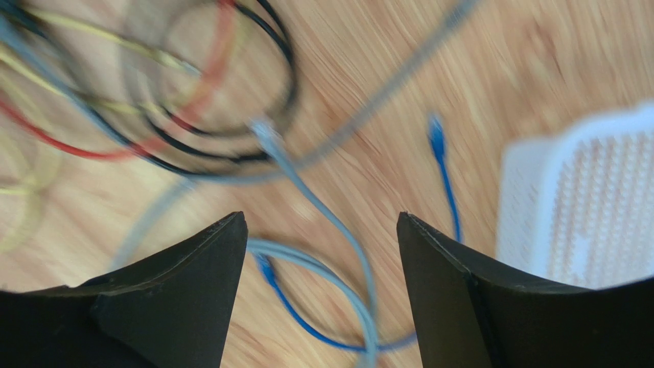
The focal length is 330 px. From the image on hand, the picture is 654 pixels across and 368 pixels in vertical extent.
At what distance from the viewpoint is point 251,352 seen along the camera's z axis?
354mm

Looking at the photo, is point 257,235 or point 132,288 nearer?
point 132,288

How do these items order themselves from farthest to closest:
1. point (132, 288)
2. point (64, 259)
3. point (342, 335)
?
point (342, 335)
point (64, 259)
point (132, 288)

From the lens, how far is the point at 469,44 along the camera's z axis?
28.0cm

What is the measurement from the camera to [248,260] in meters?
0.321

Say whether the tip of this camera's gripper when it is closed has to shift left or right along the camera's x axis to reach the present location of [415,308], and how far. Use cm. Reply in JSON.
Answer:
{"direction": "right", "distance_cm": 3.5}

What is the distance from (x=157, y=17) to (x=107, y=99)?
7.8 centimetres

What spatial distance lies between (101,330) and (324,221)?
265 millimetres

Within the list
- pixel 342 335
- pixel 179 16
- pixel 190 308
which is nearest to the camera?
pixel 190 308

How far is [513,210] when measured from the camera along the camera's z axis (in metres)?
0.334

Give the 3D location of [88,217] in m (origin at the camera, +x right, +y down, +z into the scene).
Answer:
(-0.210, 0.031, 0.291)

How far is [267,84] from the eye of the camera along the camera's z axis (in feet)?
0.897

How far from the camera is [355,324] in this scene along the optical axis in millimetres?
358

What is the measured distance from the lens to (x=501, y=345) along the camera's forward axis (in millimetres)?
63

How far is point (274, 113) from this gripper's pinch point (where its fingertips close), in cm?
15.8

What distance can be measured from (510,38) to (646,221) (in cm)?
26.3

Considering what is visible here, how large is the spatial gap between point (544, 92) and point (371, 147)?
168 mm

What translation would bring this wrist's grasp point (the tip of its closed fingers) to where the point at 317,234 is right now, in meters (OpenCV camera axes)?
(-0.005, 0.033, 0.171)

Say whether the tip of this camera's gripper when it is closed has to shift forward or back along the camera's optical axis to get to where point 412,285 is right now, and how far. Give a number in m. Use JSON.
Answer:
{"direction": "back", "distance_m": 0.022}

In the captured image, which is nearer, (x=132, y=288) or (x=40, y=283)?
(x=132, y=288)

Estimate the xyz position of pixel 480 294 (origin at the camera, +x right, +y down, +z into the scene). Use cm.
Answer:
(3.4, 2.4, 7.1)

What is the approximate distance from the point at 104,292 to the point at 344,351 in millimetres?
355

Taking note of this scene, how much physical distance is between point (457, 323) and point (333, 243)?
0.800ft

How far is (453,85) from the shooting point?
289 mm

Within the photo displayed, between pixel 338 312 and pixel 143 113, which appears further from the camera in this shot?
pixel 338 312

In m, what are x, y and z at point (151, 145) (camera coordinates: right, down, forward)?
(-0.146, -0.032, 0.279)

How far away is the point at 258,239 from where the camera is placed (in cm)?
31.5
